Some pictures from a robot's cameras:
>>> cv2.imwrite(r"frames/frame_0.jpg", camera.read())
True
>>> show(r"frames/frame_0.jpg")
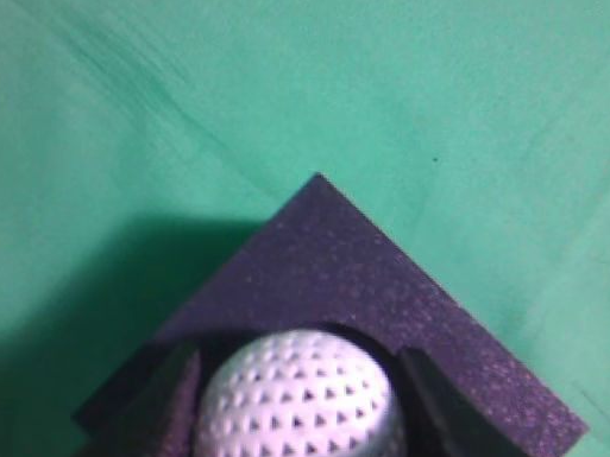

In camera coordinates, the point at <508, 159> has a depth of 232 mm.
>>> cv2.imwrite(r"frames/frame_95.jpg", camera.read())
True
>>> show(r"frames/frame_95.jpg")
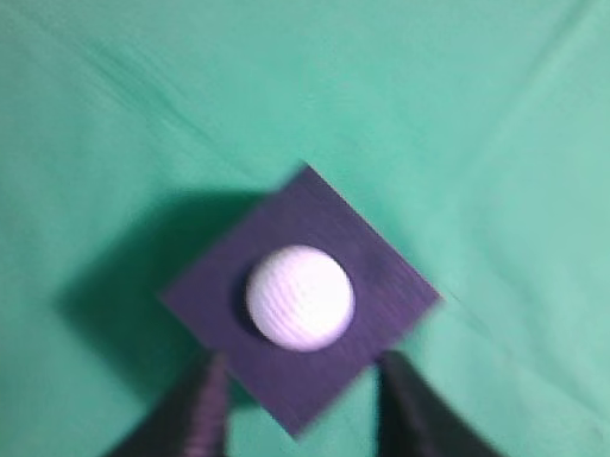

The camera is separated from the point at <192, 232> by 328 mm.
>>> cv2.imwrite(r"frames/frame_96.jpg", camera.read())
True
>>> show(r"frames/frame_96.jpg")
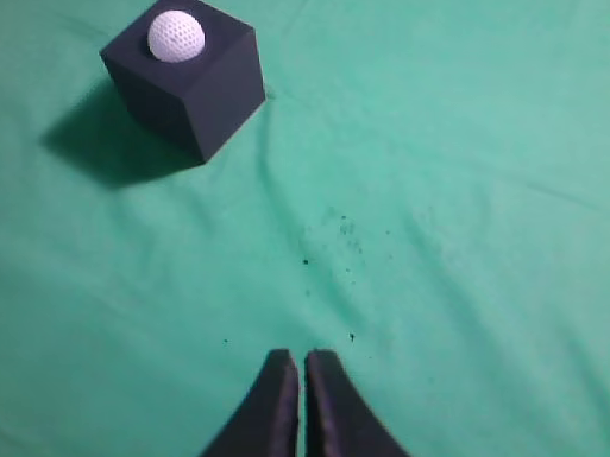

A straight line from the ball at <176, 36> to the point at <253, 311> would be 202 mm long.
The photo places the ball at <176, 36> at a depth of 410 mm.
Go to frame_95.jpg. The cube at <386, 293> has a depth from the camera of 238 mm.
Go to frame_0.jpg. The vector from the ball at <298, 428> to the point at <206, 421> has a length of 18 mm.
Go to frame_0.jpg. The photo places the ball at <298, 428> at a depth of 94 mm.
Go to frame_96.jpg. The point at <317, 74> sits 518 mm from the camera.
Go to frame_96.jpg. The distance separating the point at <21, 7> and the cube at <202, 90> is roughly 286 mm.
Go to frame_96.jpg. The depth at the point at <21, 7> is 575 mm.
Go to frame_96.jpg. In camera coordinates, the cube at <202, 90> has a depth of 416 mm.
